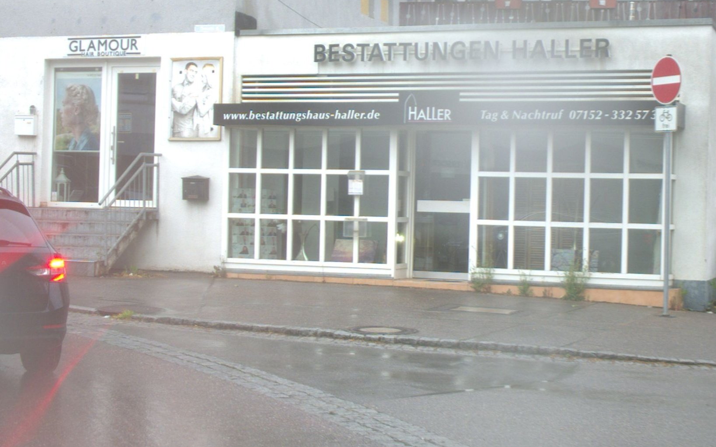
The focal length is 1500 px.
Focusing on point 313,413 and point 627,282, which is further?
point 627,282

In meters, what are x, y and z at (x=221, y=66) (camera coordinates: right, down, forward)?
(-2.08, -2.37, 22.79)

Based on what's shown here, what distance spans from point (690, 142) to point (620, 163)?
1.14 m

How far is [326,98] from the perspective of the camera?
22361 mm

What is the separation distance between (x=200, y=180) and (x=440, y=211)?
3762 millimetres

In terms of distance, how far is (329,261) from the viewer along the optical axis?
2174 cm

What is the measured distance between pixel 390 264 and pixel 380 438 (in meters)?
11.8

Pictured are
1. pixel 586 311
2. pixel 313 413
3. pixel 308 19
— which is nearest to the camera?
pixel 313 413

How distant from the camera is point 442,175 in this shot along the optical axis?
2657cm

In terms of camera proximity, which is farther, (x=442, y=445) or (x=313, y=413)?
(x=313, y=413)

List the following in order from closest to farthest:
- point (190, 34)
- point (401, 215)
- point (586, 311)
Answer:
point (586, 311) < point (401, 215) < point (190, 34)

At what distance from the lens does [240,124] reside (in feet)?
72.9

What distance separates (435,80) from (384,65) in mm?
852

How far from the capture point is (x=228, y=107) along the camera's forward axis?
22771mm

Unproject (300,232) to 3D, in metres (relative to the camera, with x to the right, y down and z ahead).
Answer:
(-0.84, 0.13, 21.85)

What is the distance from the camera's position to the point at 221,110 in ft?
74.8

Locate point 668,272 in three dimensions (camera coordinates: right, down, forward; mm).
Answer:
(4149, 653, 20138)

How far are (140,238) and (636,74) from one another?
761 centimetres

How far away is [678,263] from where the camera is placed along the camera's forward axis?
64.5 feet

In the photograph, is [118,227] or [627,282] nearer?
[627,282]

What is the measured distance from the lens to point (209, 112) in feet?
75.2

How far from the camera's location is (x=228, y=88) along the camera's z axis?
22750 millimetres

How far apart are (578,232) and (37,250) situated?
11642mm
